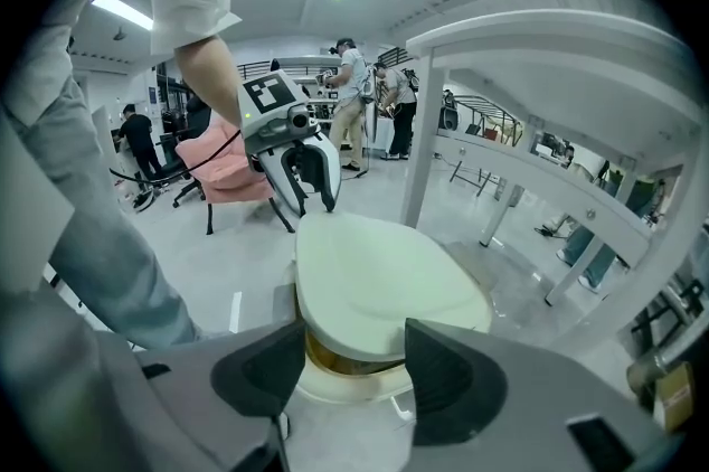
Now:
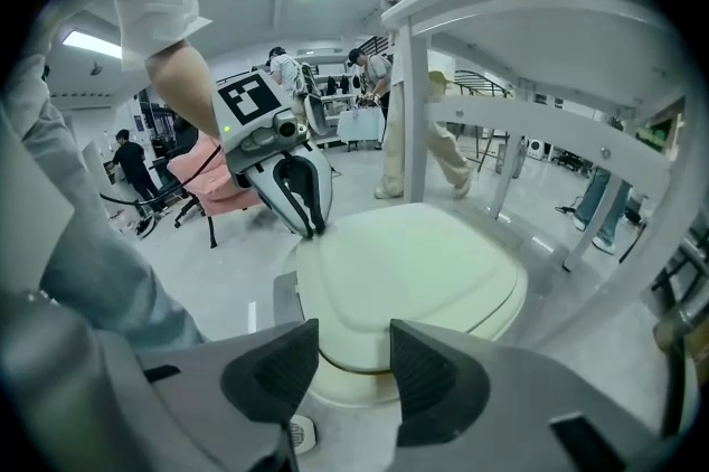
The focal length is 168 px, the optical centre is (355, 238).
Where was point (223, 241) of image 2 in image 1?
[219, 229]
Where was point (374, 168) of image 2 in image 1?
[377, 177]
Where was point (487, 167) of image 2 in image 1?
[486, 192]
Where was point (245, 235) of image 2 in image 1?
[242, 227]
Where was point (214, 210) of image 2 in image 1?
[215, 198]
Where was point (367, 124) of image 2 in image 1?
[376, 133]
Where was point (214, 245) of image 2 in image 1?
[210, 232]
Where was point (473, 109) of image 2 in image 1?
[475, 152]
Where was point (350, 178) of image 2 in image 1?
[352, 184]
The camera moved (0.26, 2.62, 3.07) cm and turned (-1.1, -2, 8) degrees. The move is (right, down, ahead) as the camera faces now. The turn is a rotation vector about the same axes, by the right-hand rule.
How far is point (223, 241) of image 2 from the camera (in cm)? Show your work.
Same point in image 1: (219, 229)
Lens distortion: too large to triangulate
Depth ≈ 103.2 cm
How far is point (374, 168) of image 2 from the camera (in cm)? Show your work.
Same point in image 1: (377, 177)
Lens distortion: small
Corrected for the turn = (377, 177) rotated by (1.1, 2, -8) degrees = (374, 170)
Shift in y = 170 − 168 = 2 px, too small to triangulate
Depth ≈ 184.4 cm
